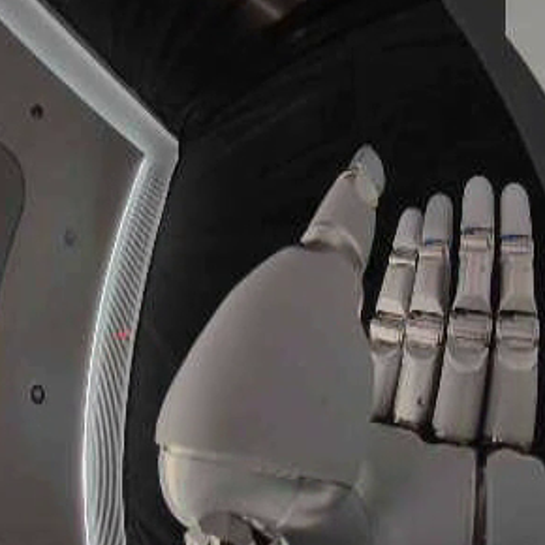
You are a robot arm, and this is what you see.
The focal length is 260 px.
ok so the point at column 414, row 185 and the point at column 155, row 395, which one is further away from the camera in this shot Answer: point at column 155, row 395
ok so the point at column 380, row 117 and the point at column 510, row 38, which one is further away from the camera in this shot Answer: point at column 380, row 117
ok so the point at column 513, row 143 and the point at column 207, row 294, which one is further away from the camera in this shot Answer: point at column 207, row 294
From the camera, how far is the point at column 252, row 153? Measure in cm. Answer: 119.0
